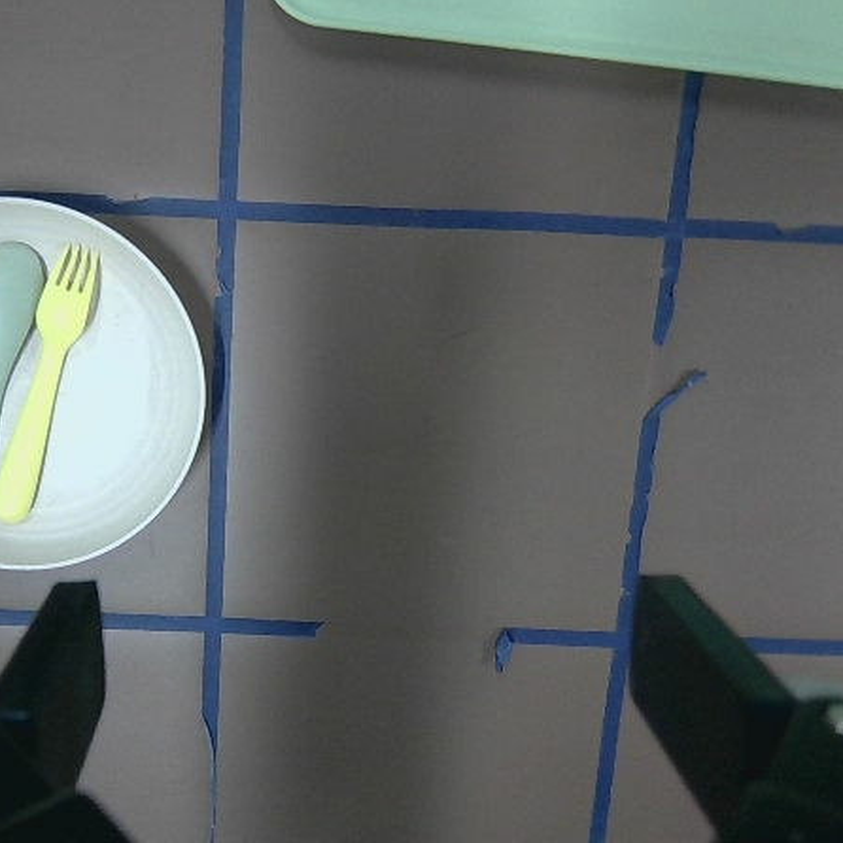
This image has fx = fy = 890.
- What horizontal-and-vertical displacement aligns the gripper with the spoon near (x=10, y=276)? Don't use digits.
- Left by seventeen centimetres, up by three centimetres
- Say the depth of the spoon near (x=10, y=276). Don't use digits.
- Forty-six centimetres
